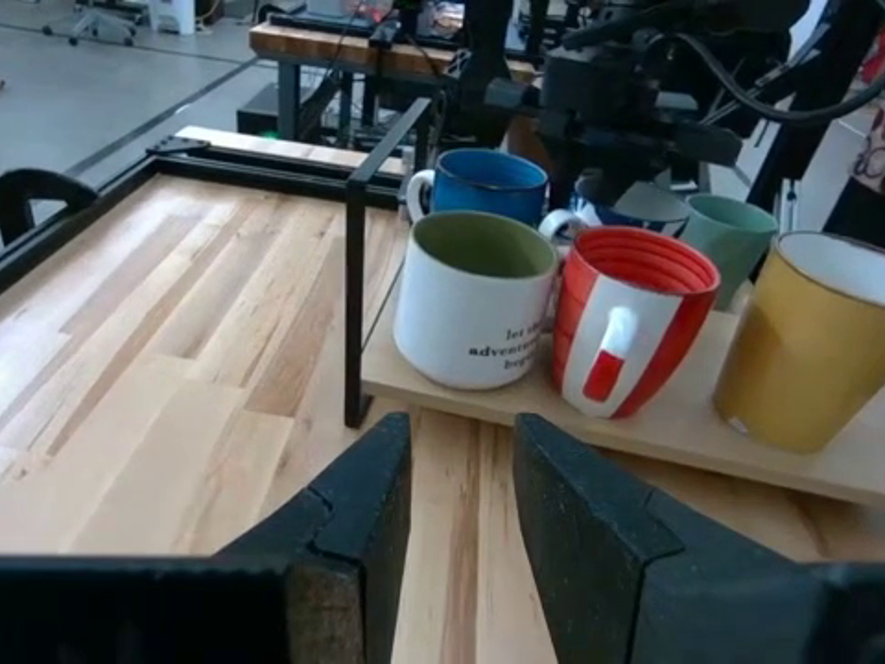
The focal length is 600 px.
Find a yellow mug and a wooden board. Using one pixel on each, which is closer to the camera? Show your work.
Yellow mug: at (847, 305), depth ≈ 31.9 cm
Wooden board: at (880, 469), depth ≈ 38.6 cm
Compare the depths: 31.9 < 38.6
Closer: yellow mug
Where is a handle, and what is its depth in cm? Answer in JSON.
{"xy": [618, 340], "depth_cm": 32.4}
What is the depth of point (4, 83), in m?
3.579
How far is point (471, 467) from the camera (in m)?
0.407
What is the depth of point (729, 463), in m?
0.381
